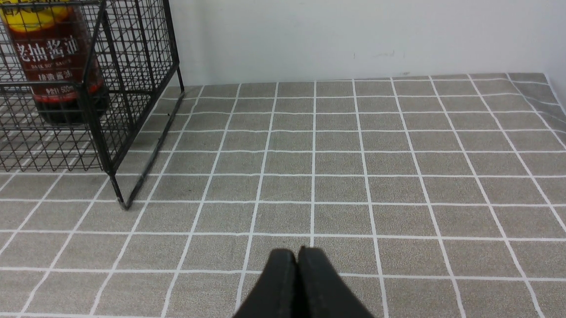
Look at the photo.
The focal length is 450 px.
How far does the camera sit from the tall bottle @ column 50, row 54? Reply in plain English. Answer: I'd say 404 mm.
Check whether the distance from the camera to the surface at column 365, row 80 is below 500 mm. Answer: nope
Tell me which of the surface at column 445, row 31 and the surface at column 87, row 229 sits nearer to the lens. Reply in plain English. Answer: The surface at column 87, row 229 is nearer the lens.
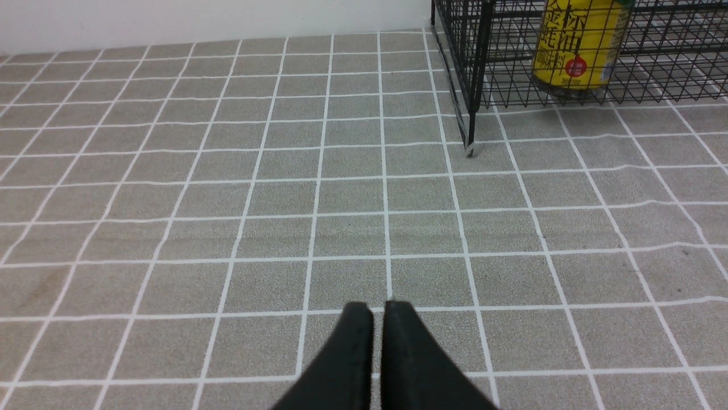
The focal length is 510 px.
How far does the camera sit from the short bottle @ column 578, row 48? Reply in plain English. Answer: I'd say 386 mm.
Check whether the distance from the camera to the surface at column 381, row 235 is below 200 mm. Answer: nope
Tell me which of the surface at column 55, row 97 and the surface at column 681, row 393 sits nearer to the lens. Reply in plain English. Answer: The surface at column 681, row 393 is nearer the lens.
